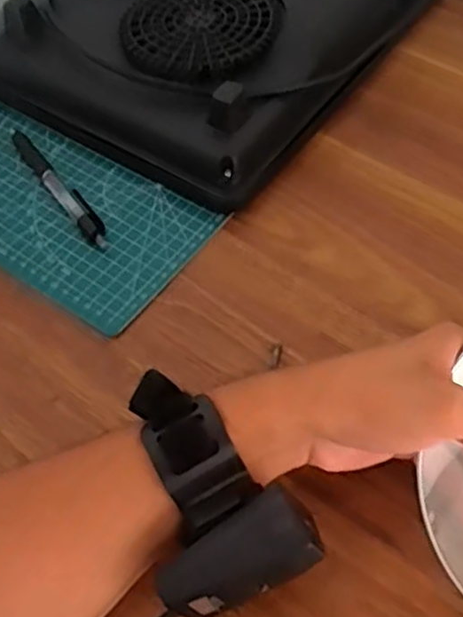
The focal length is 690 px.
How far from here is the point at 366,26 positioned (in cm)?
53.2

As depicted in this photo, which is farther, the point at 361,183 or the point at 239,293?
the point at 361,183

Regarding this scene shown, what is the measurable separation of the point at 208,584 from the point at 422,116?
1.252 ft

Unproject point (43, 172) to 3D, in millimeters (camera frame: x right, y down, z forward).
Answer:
(-137, -99, 500)

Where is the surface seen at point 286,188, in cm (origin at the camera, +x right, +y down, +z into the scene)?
(4.0, -8.6, 48.9)

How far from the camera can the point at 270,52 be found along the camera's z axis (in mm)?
501

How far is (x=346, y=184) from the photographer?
0.490 metres

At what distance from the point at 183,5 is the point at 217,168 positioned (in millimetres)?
161

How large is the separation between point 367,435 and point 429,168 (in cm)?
25.9

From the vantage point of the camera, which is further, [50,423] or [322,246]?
[322,246]

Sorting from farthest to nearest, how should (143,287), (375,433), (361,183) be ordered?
(361,183) > (143,287) > (375,433)

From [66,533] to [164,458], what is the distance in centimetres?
5.3

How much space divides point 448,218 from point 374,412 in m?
0.212

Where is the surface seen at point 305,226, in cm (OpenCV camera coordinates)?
(5.1, -5.6, 46.7)

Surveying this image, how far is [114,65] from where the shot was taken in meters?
0.504

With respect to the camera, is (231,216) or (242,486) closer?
(242,486)

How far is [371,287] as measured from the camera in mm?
438

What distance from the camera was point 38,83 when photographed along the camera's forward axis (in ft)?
1.753

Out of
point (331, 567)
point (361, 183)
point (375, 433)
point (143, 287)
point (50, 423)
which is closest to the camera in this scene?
point (375, 433)

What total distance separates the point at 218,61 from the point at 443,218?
0.643 feet

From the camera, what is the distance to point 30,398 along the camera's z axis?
1.337 ft

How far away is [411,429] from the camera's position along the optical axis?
0.303 metres

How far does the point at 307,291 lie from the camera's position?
43.6 centimetres
